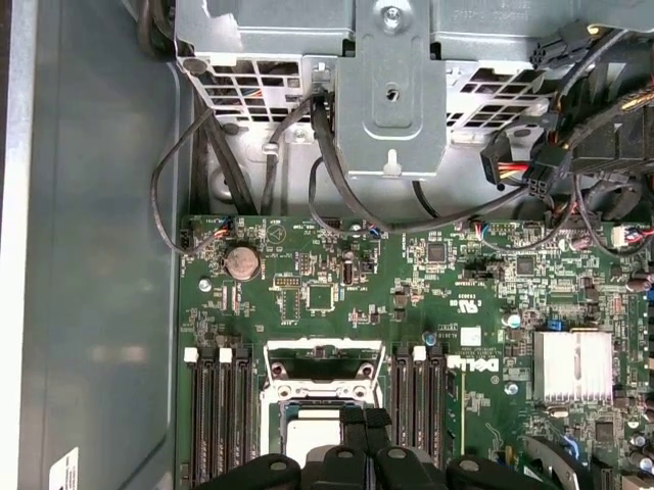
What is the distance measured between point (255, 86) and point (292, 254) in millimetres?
101

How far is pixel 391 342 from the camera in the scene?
0.255 m

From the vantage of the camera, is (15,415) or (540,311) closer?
(15,415)

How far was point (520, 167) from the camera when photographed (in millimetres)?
216

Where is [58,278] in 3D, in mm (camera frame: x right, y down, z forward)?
(-92, 9, 137)

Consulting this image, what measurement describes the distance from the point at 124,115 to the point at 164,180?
0.053 metres

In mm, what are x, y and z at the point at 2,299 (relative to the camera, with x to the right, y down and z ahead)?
(-85, 13, 105)

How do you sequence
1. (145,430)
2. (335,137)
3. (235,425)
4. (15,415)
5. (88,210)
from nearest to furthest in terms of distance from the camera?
(15,415) → (88,210) → (335,137) → (145,430) → (235,425)

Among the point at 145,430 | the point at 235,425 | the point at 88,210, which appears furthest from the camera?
the point at 235,425

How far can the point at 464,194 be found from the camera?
0.900ft

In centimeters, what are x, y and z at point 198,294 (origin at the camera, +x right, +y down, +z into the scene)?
(-8.1, 2.8, 25.4)

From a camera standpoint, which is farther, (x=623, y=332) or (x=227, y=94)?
(x=623, y=332)

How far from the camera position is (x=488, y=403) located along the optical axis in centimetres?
25.5

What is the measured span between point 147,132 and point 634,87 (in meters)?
0.236

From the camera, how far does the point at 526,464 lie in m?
0.224

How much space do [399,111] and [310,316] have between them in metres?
0.136

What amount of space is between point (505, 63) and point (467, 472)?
0.564 feet

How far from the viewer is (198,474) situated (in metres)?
0.247

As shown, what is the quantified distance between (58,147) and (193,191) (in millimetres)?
134

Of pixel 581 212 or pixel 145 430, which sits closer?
pixel 145 430

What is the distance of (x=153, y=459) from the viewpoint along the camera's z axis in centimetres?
22.0

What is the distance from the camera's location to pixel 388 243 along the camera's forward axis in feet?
0.846

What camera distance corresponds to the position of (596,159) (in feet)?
0.618
